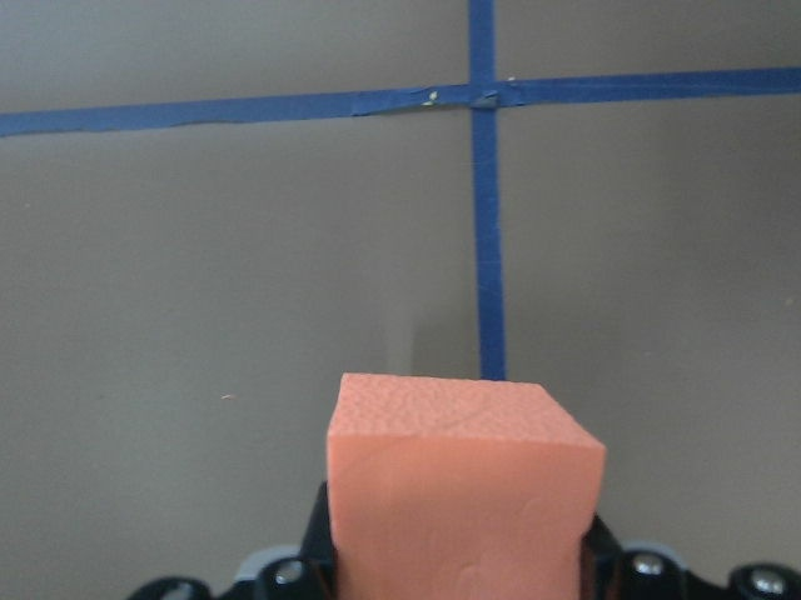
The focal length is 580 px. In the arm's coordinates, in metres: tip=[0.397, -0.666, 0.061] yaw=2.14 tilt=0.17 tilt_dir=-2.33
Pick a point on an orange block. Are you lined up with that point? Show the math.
Orange block: pixel (466, 481)
Going straight down, the gripper lands at: (446, 510)
Gap right in the picture ≈ 0.004 m
Gap up in the picture ≈ 0.018 m
Picture right, in the arm's axes = (cos(yaw), sin(yaw)) = (cos(2.14), sin(2.14)) = (-0.539, 0.842)
Picture up, in the arm's axes = (-sin(yaw), cos(yaw)) = (-0.842, -0.539)
Move = gap right × picture right + gap up × picture up = 0.004 × (-0.539, 0.842) + 0.018 × (-0.842, -0.539) = (-0.017, -0.006) m
Goal = tip + move = (0.397, -0.666) + (-0.017, -0.006) = (0.380, -0.672) m
Distance to move = √((-0.017)² + (-0.006)²) = 0.018 m
Lined up (within 0.02 m)? 0.018 < 0.02, so yes
